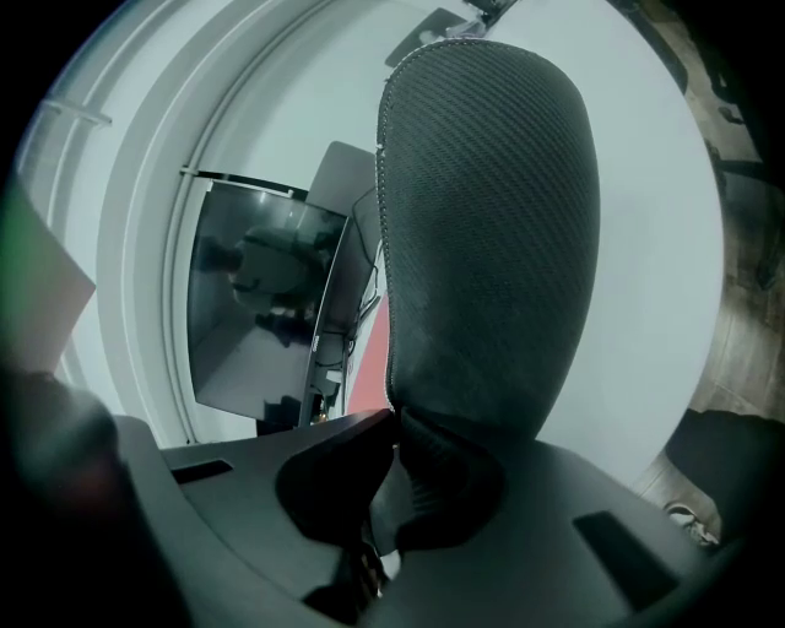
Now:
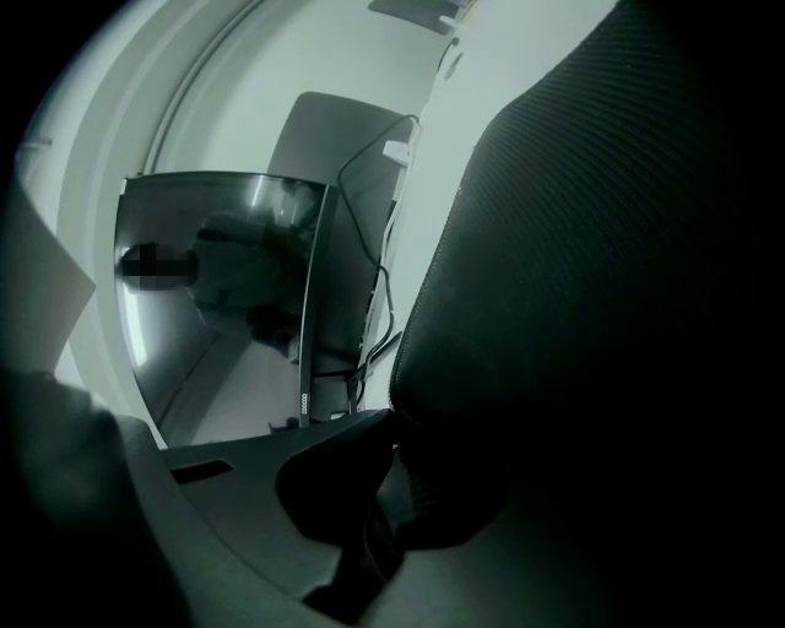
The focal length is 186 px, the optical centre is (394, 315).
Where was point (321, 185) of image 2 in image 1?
[341, 216]
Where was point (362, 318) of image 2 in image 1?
[359, 298]
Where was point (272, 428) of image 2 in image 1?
[290, 363]
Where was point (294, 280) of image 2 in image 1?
[325, 266]
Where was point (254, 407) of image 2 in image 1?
[282, 344]
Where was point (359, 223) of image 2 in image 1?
[363, 238]
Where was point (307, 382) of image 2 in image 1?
[321, 328]
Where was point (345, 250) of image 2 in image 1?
[352, 254]
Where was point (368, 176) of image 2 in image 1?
[371, 208]
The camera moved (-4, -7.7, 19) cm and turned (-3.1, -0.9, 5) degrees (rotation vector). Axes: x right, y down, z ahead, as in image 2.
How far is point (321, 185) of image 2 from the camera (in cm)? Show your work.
Same point in image 1: (341, 216)
Lens distortion: too large to triangulate
Depth by eye: about 18.6 cm
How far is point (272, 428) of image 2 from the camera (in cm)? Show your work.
Same point in image 1: (290, 363)
Lens distortion: too large to triangulate
Depth by eye: about 26.8 cm
